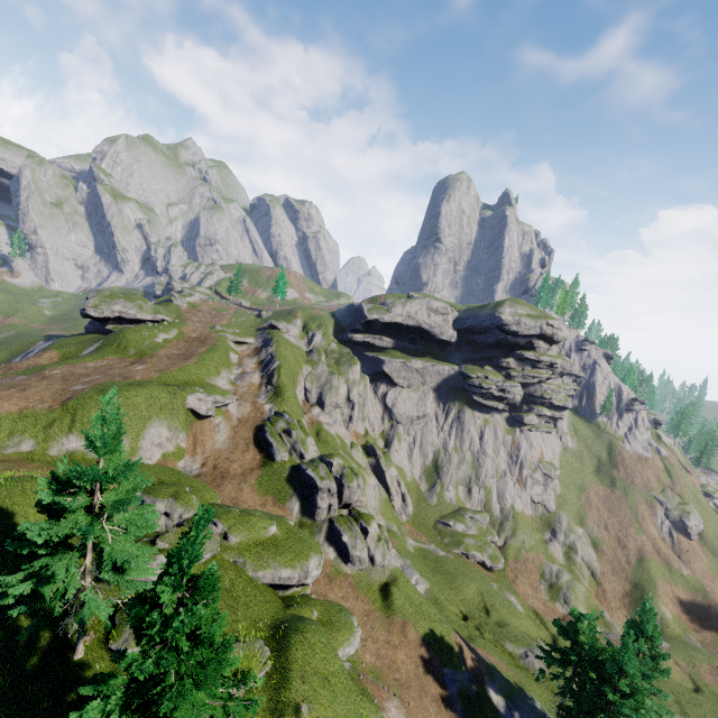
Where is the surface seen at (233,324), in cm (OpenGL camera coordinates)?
(-2485, 680, -7131)

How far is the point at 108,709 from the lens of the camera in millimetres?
10125

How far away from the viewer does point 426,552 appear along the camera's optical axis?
2146 inches

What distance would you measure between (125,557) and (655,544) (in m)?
87.5

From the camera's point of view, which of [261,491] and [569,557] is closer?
[261,491]

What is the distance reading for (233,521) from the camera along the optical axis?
26500 mm

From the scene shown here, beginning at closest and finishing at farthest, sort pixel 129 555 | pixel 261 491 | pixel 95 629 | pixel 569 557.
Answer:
pixel 129 555
pixel 95 629
pixel 261 491
pixel 569 557

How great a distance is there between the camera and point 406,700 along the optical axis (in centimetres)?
2728

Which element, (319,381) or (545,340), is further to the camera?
(545,340)

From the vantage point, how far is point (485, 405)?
241ft

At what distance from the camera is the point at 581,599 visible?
187ft

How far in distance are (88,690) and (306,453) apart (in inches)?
1280

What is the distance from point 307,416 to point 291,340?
15.9 m

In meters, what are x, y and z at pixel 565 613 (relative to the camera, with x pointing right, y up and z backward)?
(31.24, -38.35, -54.19)

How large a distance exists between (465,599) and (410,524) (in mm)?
15136

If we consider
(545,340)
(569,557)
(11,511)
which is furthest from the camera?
(545,340)

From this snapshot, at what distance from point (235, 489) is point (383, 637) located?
65.2 ft

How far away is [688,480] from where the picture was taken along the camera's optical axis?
77.9m

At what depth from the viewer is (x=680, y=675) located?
156 feet

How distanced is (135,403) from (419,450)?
49.7 meters

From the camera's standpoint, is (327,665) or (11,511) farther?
(11,511)

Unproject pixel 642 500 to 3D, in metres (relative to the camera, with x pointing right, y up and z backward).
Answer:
(57.80, -28.96, -73.25)

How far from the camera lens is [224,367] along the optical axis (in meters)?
54.4
